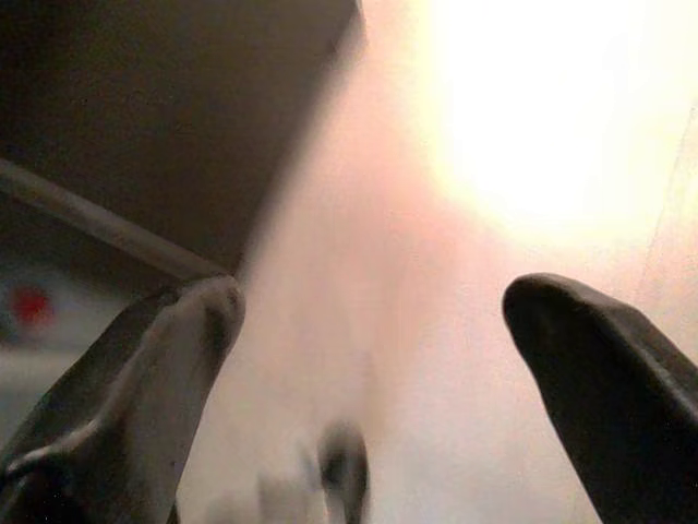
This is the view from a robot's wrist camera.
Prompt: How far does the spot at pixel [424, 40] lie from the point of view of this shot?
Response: Looks like 82.7 cm.

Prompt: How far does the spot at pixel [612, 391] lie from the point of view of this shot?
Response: Looks like 7.2 cm.

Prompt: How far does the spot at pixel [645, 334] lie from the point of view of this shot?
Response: Looks like 6.8 cm.

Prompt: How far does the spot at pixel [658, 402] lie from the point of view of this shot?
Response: Looks like 6.4 cm.

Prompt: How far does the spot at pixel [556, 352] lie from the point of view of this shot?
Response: Looks like 8.7 cm.

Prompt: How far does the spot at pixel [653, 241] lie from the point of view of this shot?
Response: Looks like 56.7 cm.

